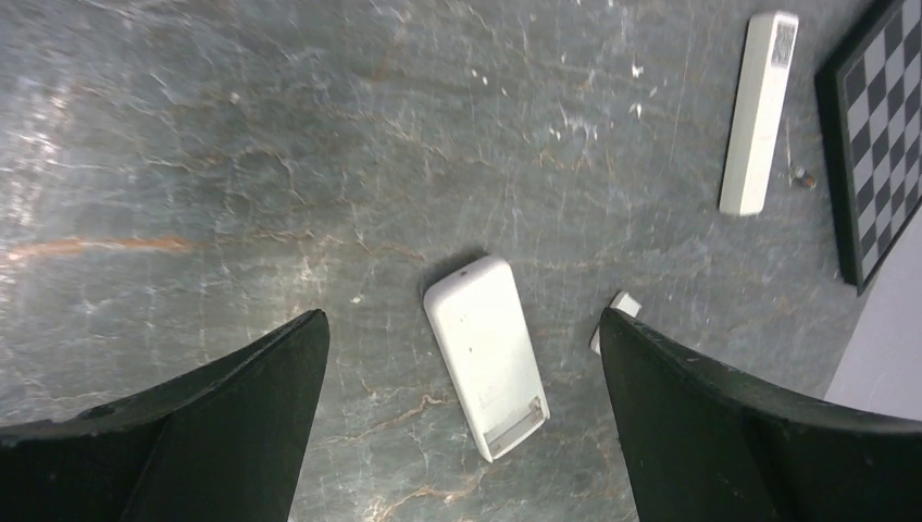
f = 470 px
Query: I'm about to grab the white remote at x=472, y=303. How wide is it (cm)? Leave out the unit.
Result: 5.5
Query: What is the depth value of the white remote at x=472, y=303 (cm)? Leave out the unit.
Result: 25.7
